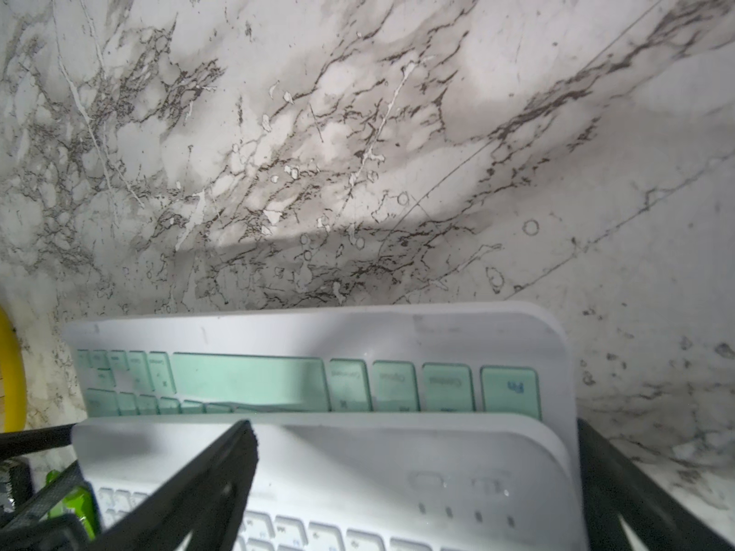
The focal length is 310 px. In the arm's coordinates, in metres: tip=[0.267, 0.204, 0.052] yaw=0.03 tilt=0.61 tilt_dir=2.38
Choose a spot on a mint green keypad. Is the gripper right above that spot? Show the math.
Mint green keypad: at (447, 383)
Where the gripper would land: (413, 439)
Offset right in the picture: about 0.007 m
Offset up in the picture: about 0.016 m
Picture right, in the arm's axes = (cos(yaw), sin(yaw)) = (cos(0.03), sin(0.03)) = (1.000, 0.030)
Picture up, in the arm's axes = (-sin(yaw), cos(yaw)) = (-0.030, 1.000)
Move = offset right * picture right + offset up * picture up = 0.007 * (1.000, 0.030) + 0.016 * (-0.030, 1.000) = (0.007, 0.016) m
Target = tip + move = (0.267, 0.204) + (0.007, 0.016) = (0.274, 0.220) m
Distance to move = sqrt(0.007^2 + 0.016^2) = 0.017 m
Lined up (within 0.02 m)? 0.017 < 0.02, so yes
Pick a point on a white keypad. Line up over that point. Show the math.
White keypad: at (288, 526)
Where the gripper would land: (413, 439)
Offset right in the picture: about -0.046 m
Offset up in the picture: about -0.038 m
Picture right, in the arm's axes = (cos(yaw), sin(yaw)) = (cos(0.03), sin(0.03)) = (1.000, 0.030)
Picture up, in the arm's axes = (-sin(yaw), cos(yaw)) = (-0.030, 1.000)
Move = offset right * picture right + offset up * picture up = -0.046 * (1.000, 0.030) + (-0.038) * (-0.030, 1.000) = (-0.045, -0.039) m
Target = tip + move = (0.267, 0.204) + (-0.045, -0.039) = (0.222, 0.165) m
Distance to move = sqrt((-0.045)^2 + (-0.039)^2) = 0.060 m
Lined up already (within 0.02 m)? 0.060 >= 0.02, so no
